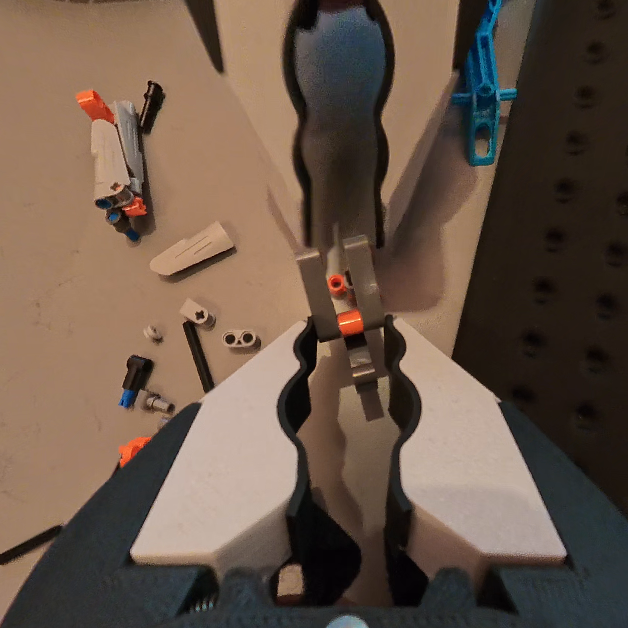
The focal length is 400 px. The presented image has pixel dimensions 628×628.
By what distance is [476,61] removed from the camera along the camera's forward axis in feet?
0.637

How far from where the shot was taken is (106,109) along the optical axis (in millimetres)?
218

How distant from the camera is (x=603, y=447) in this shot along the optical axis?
0.130m

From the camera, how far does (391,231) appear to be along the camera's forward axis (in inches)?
6.50

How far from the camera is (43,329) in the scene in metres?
0.208

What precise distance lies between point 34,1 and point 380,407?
0.977ft

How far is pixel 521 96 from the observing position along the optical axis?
0.606 feet

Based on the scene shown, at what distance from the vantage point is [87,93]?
0.209 metres

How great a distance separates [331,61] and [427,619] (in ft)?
0.791

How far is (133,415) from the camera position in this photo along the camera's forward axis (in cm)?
18.8

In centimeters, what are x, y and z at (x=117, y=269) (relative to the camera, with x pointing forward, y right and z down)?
(21.1, -9.4, -1.9)

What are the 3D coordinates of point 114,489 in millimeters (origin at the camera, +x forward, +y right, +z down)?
(73, -36, 33)

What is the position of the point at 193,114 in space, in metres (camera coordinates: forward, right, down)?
(0.228, -0.059, -0.099)

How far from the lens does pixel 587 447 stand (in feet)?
0.431
